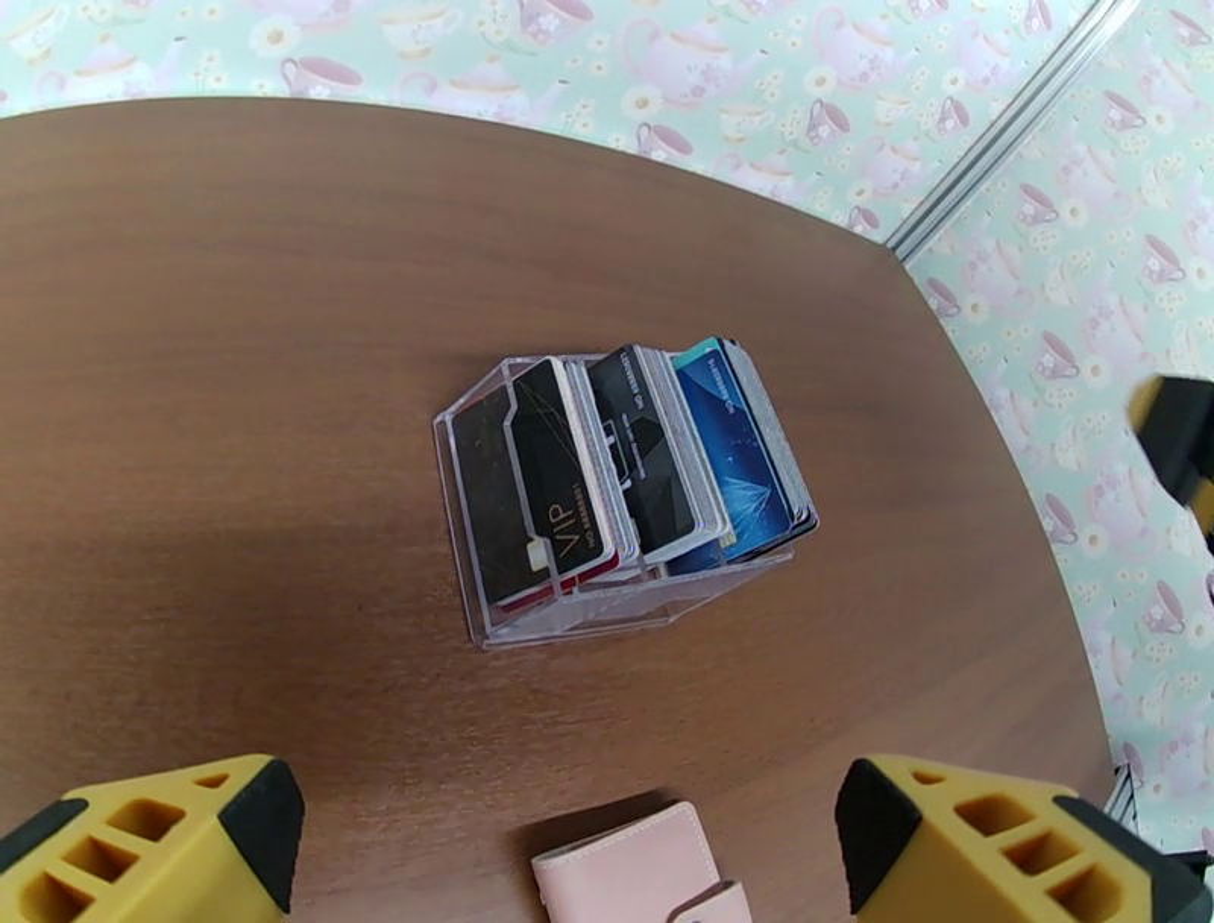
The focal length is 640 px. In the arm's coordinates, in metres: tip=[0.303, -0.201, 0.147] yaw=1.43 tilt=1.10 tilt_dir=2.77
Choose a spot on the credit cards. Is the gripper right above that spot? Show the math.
Credit cards: at (644, 457)
Going straight down, the gripper lands at: (423, 814)
Error right in the image ≈ 0.059 m
Error up in the image ≈ 0.130 m
Image right, in the arm's axes = (cos(yaw), sin(yaw)) = (cos(1.43), sin(1.43)) = (0.140, 0.990)
Image up, in the arm's axes = (-sin(yaw), cos(yaw)) = (-0.990, 0.140)
Move = error right × image right + error up × image up = 0.059 × (0.140, 0.990) + 0.130 × (-0.990, 0.140) = (-0.120, 0.077) m
Goal = tip + move = (0.303, -0.201) + (-0.120, 0.077) = (0.183, -0.124) m
Length of the move = √((-0.120)² + 0.077²) = 0.143 m
Lined up (within 0.02 m)? 0.143 ≥ 0.02, so no
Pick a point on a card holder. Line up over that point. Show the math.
Card holder: at (630, 873)
Going straight down, the gripper lands at: (423, 814)
Error right in the image ≈ 0.075 m
Error up in the image ≈ -0.021 m
Image right, in the arm's axes = (cos(yaw), sin(yaw)) = (cos(1.43), sin(1.43)) = (0.140, 0.990)
Image up, in the arm's axes = (-sin(yaw), cos(yaw)) = (-0.990, 0.140)
Move = error right × image right + error up × image up = 0.075 × (0.140, 0.990) + (-0.021) × (-0.990, 0.140) = (0.031, 0.071) m
Goal = tip + move = (0.303, -0.201) + (0.031, 0.071) = (0.334, -0.130) m
Length of the move = √(0.031² + 0.071²) = 0.077 m
Lined up before moving (within 0.02 m)? 0.077 ≥ 0.02, so no
